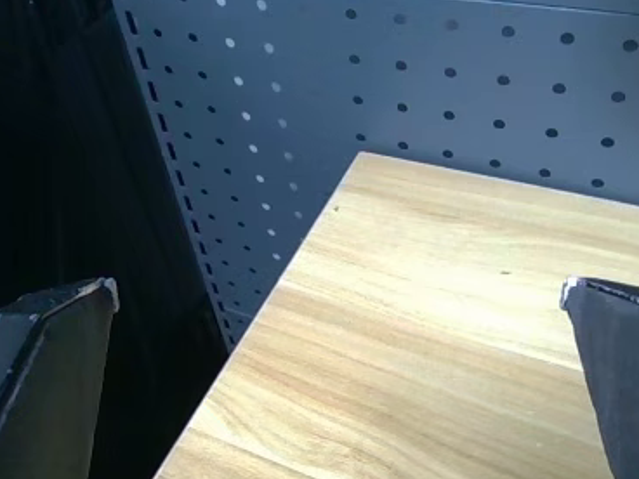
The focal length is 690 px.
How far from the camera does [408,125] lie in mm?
369

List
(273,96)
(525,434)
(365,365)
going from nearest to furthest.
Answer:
1. (525,434)
2. (365,365)
3. (273,96)

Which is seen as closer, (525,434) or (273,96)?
(525,434)

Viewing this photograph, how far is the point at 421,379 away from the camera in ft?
0.924

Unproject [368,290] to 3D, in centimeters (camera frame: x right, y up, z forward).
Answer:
(2.2, -2.4, 31.9)

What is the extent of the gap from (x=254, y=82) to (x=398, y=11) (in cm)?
11.3

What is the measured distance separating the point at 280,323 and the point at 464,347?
0.269 feet

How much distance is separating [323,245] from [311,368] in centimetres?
7.5

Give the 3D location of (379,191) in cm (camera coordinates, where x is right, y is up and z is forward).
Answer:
(3.1, 2.5, 36.8)

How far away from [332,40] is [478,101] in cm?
8.2

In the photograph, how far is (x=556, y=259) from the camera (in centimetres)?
31.6

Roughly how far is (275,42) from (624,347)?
1.046 ft

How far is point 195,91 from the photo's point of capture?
1.448 ft

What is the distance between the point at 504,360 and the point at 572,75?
12.9cm

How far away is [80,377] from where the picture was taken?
0.086m

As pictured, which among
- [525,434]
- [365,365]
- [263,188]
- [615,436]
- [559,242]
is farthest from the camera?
[263,188]

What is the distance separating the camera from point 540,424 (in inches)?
10.24

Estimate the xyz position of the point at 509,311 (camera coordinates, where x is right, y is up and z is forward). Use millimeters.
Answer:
(82, -31, 299)

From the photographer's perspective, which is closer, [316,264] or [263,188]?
[316,264]

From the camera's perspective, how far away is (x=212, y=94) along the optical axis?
436 millimetres

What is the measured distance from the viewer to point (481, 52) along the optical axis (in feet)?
1.047

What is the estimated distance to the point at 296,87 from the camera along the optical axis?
394 millimetres

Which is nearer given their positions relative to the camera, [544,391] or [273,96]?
[544,391]
